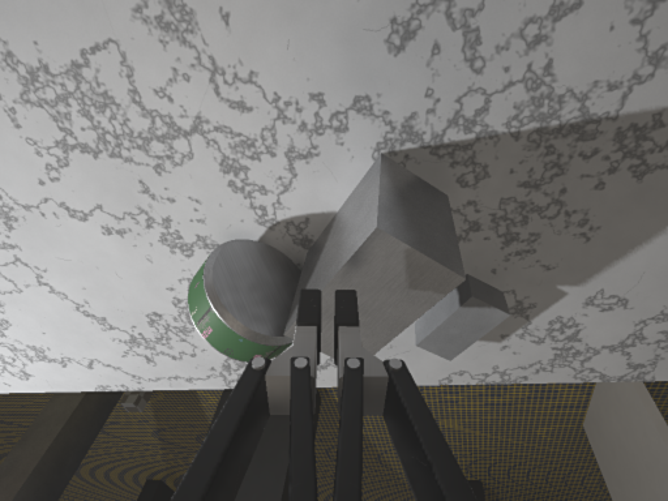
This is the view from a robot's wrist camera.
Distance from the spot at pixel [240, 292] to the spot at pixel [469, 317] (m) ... 0.167 metres
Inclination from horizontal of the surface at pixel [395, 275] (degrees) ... 0°
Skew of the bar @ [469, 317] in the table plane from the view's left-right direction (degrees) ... 63°
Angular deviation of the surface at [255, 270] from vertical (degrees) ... 0°
